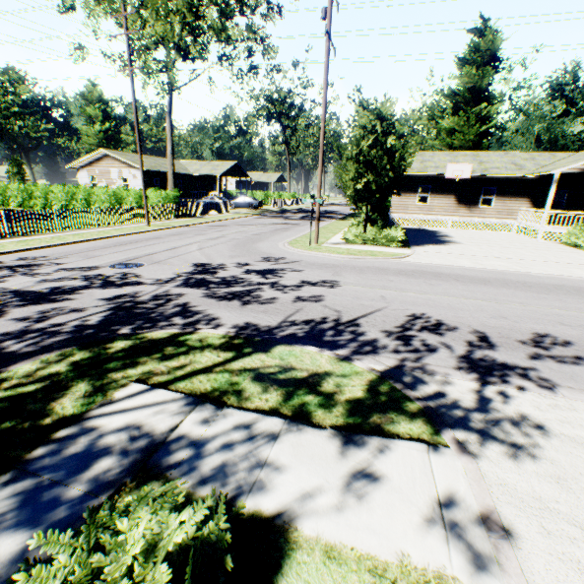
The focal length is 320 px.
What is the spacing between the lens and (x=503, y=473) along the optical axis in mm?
3209

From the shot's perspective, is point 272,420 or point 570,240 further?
point 570,240

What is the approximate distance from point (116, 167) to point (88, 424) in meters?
45.4

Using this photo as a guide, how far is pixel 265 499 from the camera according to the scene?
2.82m

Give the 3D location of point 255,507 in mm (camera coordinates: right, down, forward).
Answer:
(-322, 1907, 2748)

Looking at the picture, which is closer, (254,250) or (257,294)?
(257,294)

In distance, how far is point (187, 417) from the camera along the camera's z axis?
3829 millimetres

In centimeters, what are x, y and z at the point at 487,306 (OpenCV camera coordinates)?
(524, 40, 834)

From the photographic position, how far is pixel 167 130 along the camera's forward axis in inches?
1106

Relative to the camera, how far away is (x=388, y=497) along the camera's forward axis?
9.44ft

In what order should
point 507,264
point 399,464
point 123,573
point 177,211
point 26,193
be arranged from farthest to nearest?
1. point 26,193
2. point 177,211
3. point 507,264
4. point 399,464
5. point 123,573

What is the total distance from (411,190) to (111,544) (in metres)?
30.0

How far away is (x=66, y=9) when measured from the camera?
25.8m

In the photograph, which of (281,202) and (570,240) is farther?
(281,202)

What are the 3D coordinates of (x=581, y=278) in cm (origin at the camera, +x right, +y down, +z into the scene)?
(1094, -51, 1177)

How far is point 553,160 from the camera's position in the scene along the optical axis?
26215mm

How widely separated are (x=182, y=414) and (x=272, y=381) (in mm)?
1293

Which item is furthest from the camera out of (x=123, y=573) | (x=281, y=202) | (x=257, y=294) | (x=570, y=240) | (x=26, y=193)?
(x=281, y=202)

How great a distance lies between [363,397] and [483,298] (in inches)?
261

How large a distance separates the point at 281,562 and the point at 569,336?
750 cm

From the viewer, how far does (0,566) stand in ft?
7.48

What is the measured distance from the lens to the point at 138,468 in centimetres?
311

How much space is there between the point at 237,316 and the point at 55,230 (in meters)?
16.4
